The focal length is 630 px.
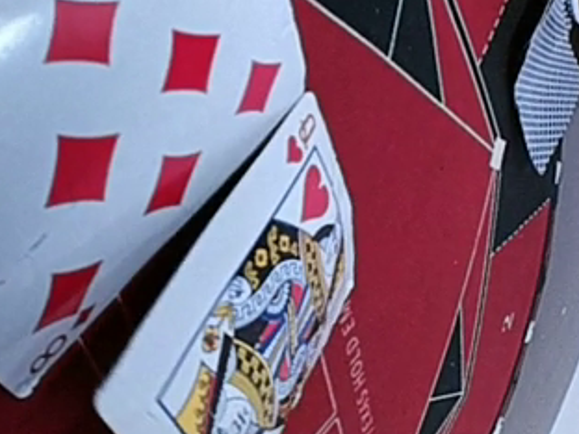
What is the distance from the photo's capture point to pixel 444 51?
0.190 meters

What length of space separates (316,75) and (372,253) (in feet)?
0.191

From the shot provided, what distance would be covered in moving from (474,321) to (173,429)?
0.625 feet

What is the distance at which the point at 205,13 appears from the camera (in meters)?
0.101

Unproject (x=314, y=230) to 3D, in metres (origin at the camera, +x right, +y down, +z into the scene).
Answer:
(0.005, 0.003, 0.134)

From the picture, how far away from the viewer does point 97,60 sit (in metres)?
0.086

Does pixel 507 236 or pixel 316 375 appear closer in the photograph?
pixel 316 375

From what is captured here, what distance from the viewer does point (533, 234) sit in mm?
312

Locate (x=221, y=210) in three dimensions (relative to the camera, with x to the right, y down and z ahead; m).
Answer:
(-0.012, -0.001, 0.111)

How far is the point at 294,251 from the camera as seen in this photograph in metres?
0.127

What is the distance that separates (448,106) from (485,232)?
0.238ft

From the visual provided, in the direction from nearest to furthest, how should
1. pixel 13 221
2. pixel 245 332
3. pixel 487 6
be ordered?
pixel 13 221
pixel 245 332
pixel 487 6

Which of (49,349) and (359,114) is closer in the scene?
(49,349)

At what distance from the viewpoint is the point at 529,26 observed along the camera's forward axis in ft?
0.836

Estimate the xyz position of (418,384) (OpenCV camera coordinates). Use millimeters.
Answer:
(49, 63, 229)

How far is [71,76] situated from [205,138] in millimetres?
31

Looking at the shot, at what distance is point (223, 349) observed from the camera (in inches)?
4.34

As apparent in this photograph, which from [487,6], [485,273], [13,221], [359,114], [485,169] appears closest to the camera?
[13,221]

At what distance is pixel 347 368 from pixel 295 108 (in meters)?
0.086

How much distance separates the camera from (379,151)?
16.9 cm

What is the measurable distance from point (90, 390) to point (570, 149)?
32.9cm

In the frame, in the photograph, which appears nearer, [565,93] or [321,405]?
[321,405]

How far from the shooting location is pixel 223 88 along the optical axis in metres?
0.108
